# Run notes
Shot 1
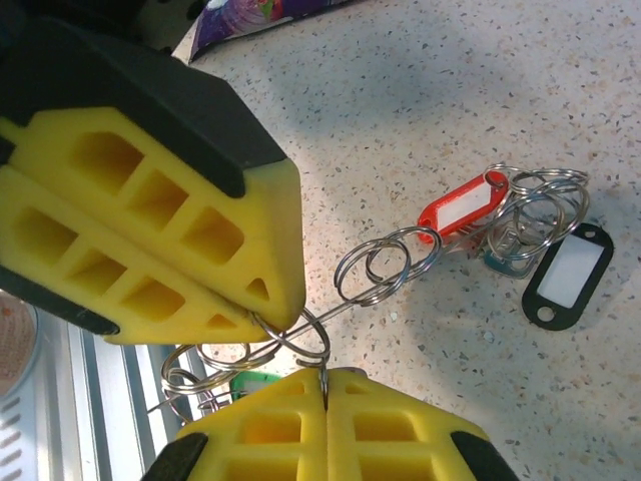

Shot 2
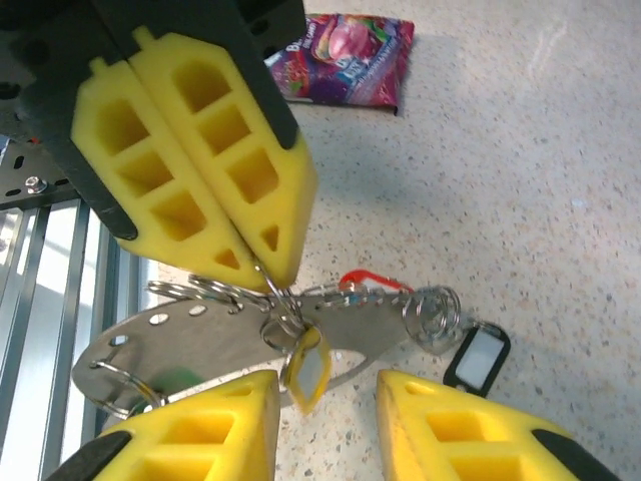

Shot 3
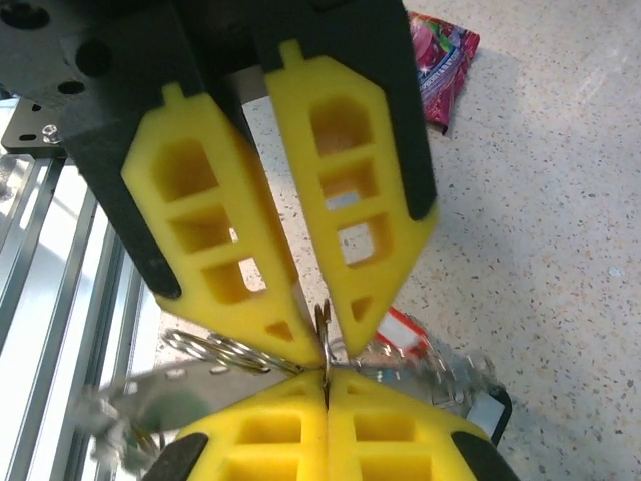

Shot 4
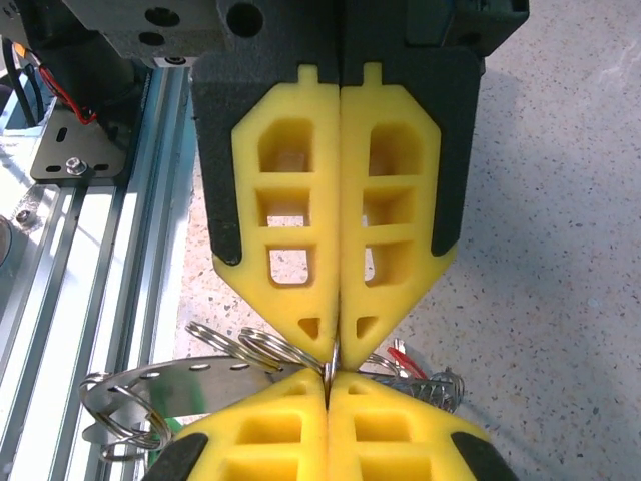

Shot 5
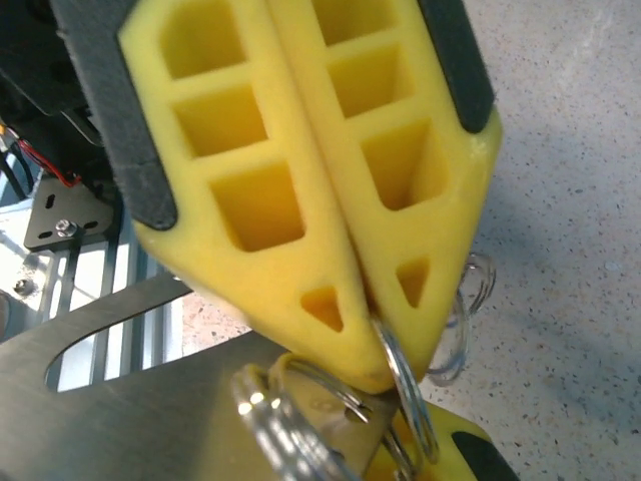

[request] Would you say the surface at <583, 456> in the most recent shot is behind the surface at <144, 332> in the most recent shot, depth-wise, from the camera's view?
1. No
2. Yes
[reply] 1. No
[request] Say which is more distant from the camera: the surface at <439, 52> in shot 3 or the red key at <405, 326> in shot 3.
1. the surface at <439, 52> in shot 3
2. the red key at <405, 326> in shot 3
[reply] 1. the surface at <439, 52> in shot 3
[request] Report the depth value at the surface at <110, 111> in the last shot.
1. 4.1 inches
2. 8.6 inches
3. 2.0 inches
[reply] 3. 2.0 inches
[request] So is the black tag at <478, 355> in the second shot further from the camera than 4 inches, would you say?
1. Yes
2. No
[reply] 1. Yes
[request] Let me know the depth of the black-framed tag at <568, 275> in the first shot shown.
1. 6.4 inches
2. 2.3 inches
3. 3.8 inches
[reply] 1. 6.4 inches
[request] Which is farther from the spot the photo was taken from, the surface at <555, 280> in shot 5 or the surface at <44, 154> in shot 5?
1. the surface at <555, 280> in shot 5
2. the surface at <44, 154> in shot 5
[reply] 2. the surface at <44, 154> in shot 5
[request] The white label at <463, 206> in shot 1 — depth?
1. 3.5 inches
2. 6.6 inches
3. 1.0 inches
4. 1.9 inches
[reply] 2. 6.6 inches
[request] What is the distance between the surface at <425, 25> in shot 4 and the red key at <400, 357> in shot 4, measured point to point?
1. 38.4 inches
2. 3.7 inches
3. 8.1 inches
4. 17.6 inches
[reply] 3. 8.1 inches
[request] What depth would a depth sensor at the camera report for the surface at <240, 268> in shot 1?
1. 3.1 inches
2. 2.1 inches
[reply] 1. 3.1 inches
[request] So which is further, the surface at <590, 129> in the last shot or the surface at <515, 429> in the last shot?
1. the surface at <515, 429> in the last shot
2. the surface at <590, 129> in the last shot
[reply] 2. the surface at <590, 129> in the last shot
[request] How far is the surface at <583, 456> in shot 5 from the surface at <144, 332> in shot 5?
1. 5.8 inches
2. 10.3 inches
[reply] 2. 10.3 inches
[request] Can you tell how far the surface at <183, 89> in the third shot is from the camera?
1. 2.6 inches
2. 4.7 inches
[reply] 1. 2.6 inches
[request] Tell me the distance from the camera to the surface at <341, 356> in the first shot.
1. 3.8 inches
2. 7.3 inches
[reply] 2. 7.3 inches
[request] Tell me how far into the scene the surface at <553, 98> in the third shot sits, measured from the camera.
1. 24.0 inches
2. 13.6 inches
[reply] 2. 13.6 inches
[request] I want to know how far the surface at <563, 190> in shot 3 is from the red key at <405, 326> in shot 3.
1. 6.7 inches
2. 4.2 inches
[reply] 1. 6.7 inches
